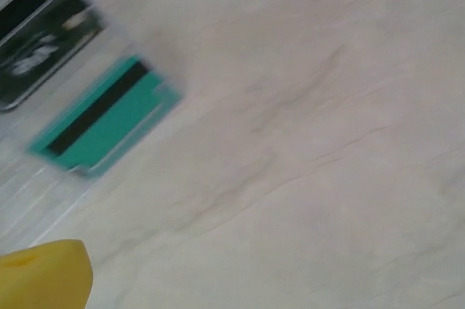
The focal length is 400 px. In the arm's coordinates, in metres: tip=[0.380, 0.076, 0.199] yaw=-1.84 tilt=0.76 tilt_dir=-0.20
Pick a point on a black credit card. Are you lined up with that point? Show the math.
Black credit card: at (45, 24)
Going straight down, the gripper lands at: (306, 241)
Error right in the image ≈ -0.147 m
Error up in the image ≈ 0.124 m
Image right, in the arm's axes = (cos(yaw), sin(yaw)) = (cos(-1.84), sin(-1.84)) = (-0.266, -0.964)
Image up, in the arm's axes = (-sin(yaw), cos(yaw)) = (0.964, -0.266)
Move = error right · image right + error up · image up = -0.147 · (-0.266, -0.964) + 0.124 · (0.964, -0.266) = (0.159, 0.109) m
New position = tip + move = (0.380, 0.076) + (0.159, 0.109) = (0.539, 0.185) m
Distance to move = √(0.159² + 0.109²) = 0.193 m
Lined up (within 0.02 m)? 0.193 ≥ 0.02, so no
